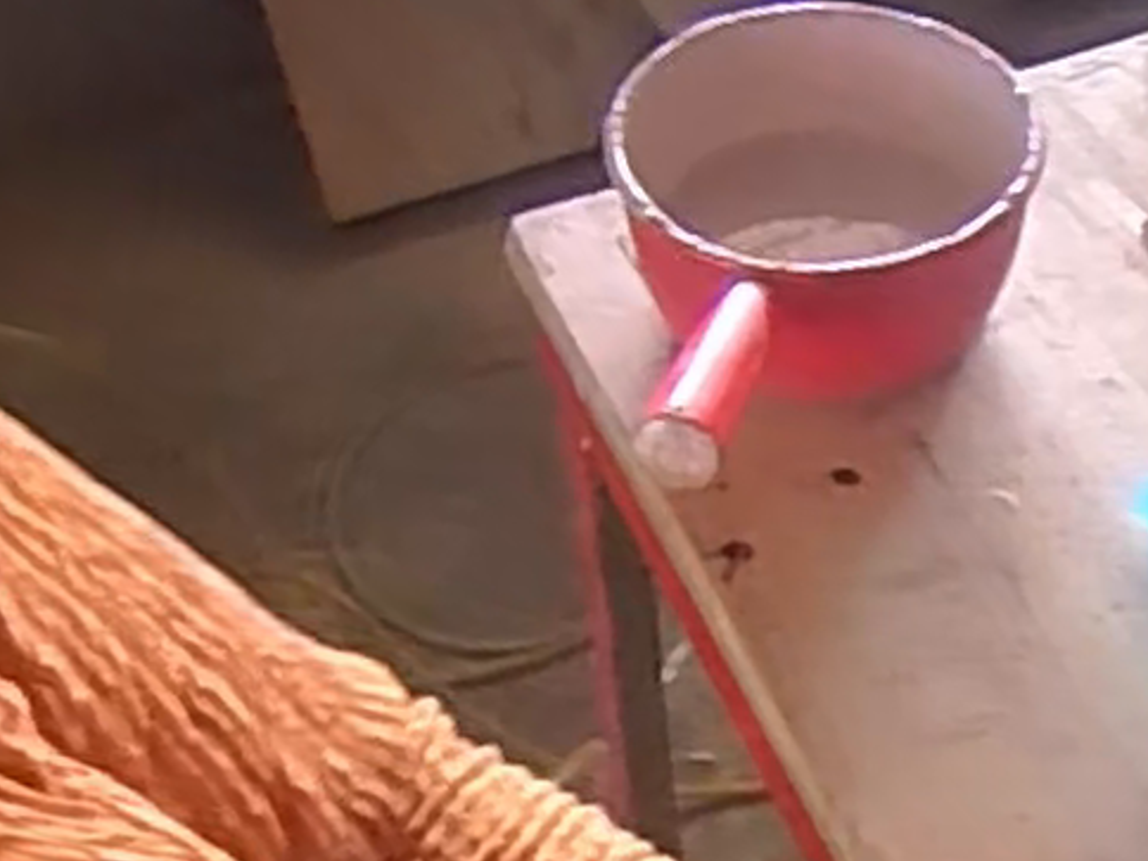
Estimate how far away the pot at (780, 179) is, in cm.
78.1
